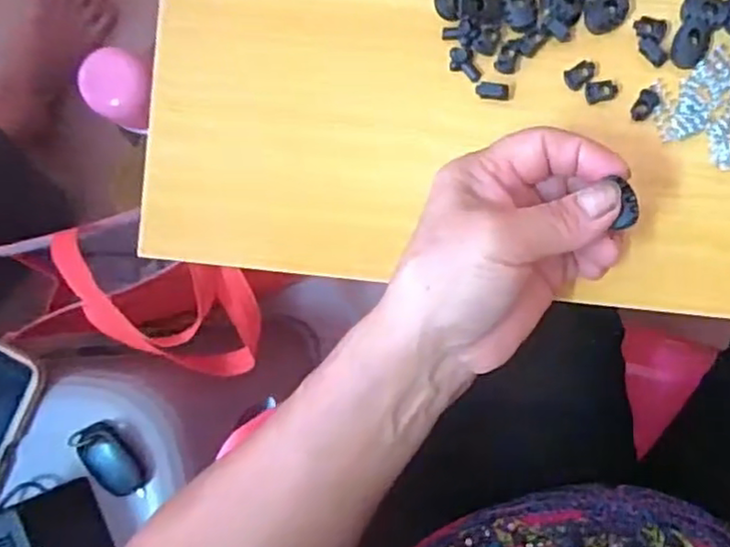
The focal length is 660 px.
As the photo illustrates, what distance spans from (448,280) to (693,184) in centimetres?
14.8

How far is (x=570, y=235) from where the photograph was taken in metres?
0.247

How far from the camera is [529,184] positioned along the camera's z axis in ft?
0.918

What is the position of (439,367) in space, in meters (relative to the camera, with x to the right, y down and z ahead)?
(0.032, 0.039, 0.269)

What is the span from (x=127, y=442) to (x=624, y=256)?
1.444 feet

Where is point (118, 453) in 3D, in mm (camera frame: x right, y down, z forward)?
(-189, 145, 582)

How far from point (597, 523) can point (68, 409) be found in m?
0.447

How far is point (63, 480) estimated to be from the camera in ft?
1.931

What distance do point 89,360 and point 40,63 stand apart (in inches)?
16.82

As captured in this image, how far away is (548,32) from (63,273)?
42.2 centimetres

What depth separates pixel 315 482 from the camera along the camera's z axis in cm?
28.3

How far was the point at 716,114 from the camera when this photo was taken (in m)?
0.295

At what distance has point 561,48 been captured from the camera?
315mm

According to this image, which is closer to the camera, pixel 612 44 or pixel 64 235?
pixel 612 44

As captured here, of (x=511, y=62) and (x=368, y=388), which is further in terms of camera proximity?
(x=511, y=62)

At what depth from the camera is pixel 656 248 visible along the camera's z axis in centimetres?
30.8

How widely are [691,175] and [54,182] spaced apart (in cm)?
77.5

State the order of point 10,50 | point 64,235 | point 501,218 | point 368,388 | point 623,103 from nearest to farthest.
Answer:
point 501,218 < point 368,388 < point 623,103 < point 64,235 < point 10,50

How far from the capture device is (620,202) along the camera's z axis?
0.814 feet

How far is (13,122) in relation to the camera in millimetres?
849

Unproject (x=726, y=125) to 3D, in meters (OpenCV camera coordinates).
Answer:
(0.175, -0.072, 0.293)

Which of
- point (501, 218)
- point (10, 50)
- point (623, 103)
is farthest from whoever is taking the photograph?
point (10, 50)

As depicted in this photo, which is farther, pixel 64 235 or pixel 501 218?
pixel 64 235
